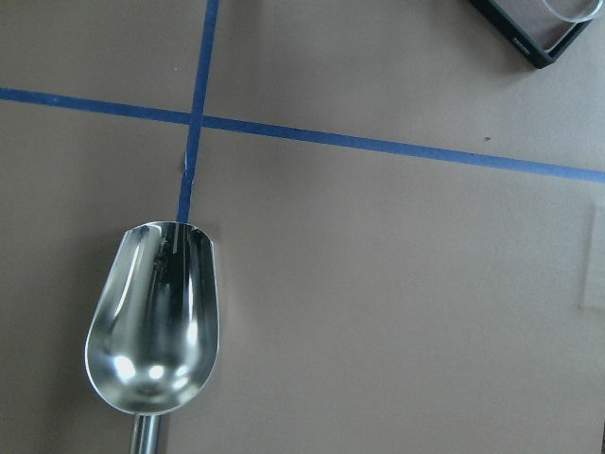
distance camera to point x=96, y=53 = 371 mm.
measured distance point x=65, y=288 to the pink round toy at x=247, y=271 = Not in view.
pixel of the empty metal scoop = x=156, y=323
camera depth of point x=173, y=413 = 366 mm.
